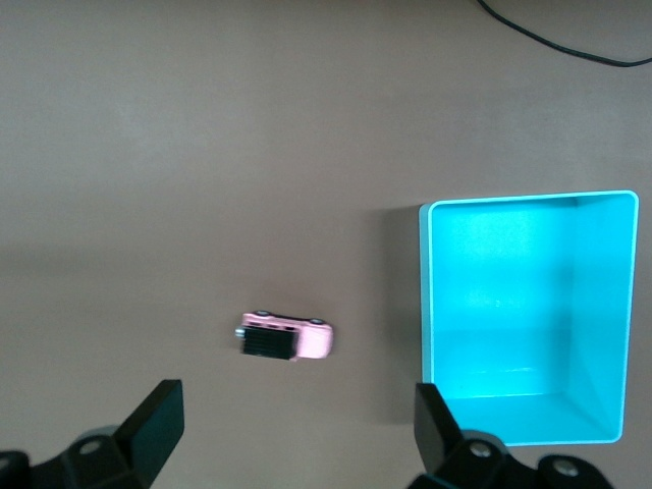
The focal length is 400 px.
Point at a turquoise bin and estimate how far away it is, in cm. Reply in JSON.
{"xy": [528, 275], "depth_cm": 56.1}
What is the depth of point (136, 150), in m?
0.542
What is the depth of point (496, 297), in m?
0.567
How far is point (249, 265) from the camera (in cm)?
56.7
